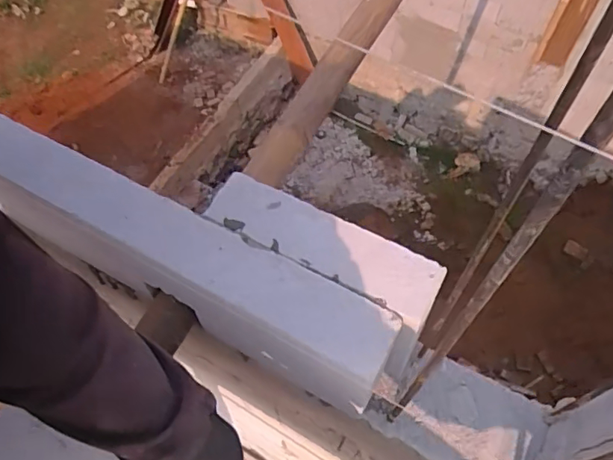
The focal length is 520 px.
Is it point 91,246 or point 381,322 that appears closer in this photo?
point 381,322

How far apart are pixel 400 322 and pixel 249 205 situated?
21.4 centimetres

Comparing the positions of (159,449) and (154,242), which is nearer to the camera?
(159,449)

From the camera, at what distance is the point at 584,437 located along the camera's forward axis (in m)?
0.534

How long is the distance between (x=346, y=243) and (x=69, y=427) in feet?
1.067

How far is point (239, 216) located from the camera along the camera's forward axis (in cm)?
59.6

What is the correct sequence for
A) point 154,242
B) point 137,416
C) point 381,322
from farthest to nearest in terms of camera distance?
point 154,242, point 381,322, point 137,416

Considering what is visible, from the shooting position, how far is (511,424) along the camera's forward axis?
661 mm

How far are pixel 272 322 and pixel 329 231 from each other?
121mm

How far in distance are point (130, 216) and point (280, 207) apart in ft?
0.558

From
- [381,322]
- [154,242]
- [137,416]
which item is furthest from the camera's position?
[154,242]

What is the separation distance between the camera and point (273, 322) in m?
0.530

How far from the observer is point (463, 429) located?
660mm

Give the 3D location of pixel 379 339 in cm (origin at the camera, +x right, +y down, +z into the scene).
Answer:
(7.1, 10.7, 51.2)

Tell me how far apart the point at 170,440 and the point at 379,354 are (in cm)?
22.2

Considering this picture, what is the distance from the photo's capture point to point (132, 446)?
357 millimetres

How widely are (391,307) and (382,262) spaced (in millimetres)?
52

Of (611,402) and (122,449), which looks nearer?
(122,449)

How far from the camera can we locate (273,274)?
1.813 feet

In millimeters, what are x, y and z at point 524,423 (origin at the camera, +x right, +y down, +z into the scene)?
(273, 242, 659)

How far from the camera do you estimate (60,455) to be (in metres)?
0.476

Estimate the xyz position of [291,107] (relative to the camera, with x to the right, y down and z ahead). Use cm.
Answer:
(-2.5, -20.1, 85.8)

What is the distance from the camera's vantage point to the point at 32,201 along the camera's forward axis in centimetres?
61.2
